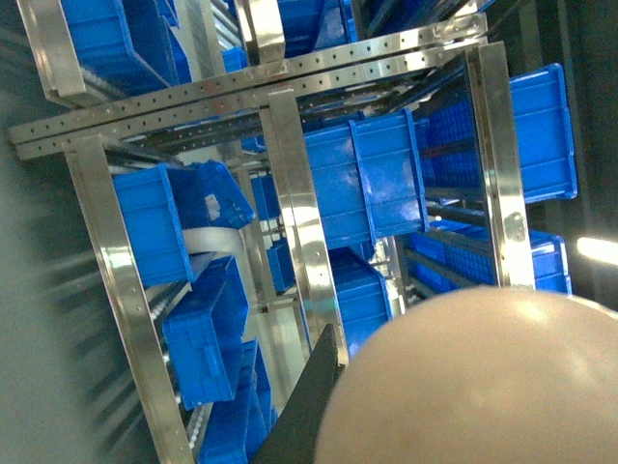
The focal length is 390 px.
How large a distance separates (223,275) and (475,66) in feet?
4.13

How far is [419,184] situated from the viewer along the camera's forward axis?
1.10m

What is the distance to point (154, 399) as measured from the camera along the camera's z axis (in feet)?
3.87

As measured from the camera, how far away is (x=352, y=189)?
1.10 m

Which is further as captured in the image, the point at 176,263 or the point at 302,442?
the point at 176,263

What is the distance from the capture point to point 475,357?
6.9cm

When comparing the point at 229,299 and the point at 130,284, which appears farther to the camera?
the point at 229,299

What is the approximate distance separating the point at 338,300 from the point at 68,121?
982mm

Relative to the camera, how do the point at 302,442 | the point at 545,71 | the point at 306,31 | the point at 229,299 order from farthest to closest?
the point at 229,299 > the point at 306,31 > the point at 545,71 > the point at 302,442

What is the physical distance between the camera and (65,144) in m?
1.06

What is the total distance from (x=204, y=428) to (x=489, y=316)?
165.3cm

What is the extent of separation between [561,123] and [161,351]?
1.34m

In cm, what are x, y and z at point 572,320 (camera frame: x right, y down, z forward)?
(4.7, 1.5, 7.0)

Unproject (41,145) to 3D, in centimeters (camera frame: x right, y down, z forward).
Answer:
(-86.3, -29.6, 119.4)

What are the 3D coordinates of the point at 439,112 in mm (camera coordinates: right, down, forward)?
(423, -444, 1339)

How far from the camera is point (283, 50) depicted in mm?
1059

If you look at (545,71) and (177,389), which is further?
(177,389)

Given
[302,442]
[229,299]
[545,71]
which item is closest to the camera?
[302,442]

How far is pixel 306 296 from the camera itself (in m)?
1.10

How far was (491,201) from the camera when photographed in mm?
1016

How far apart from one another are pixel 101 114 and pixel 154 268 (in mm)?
497

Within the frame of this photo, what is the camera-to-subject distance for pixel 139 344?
3.756ft

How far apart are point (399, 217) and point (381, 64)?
456 millimetres
